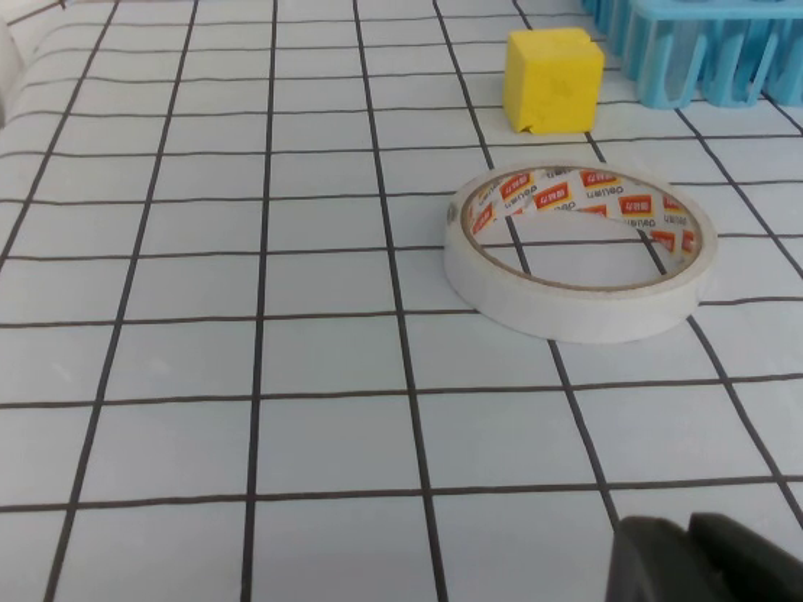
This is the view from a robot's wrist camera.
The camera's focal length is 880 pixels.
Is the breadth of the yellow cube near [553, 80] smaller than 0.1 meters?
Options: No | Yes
Yes
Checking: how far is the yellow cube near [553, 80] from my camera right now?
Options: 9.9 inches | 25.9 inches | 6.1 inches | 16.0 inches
16.0 inches
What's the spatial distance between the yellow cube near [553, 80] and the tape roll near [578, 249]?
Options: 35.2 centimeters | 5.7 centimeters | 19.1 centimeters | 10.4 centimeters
10.4 centimeters
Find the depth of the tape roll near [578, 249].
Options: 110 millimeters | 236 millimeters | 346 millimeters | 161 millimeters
346 millimeters
